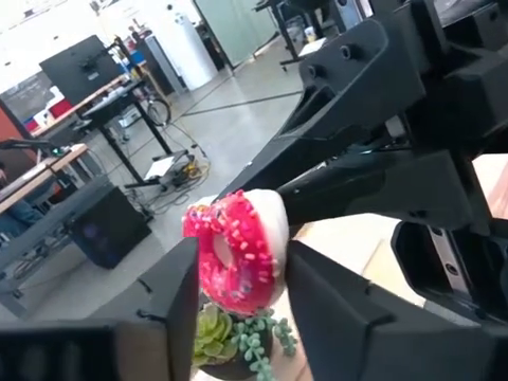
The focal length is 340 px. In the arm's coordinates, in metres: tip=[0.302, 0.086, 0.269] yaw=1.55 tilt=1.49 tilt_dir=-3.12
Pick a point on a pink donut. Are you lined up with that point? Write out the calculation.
Pink donut: at (234, 252)
Going straight down, the gripper lands at: (246, 253)
Gap right in the image ≈ -0.002 m
Gap up in the image ≈ -0.003 m
Image right, in the arm's axes = (cos(yaw), sin(yaw)) = (cos(1.55), sin(1.55)) = (0.021, 1.000)
Image up, in the arm's axes = (-sin(yaw), cos(yaw)) = (-1.000, 0.021)
Move = gap right * image right + gap up * image up = -0.002 * (0.021, 1.000) + (-0.003) * (-1.000, 0.021) = (0.003, -0.002) m
New position = tip + move = (0.302, 0.086) + (0.003, -0.002) = (0.305, 0.084) m
Length of the move = sqrt(0.003^2 + (-0.002)^2) = 0.004 m
Lined up (within 0.02 m)? 0.004 < 0.02, so yes
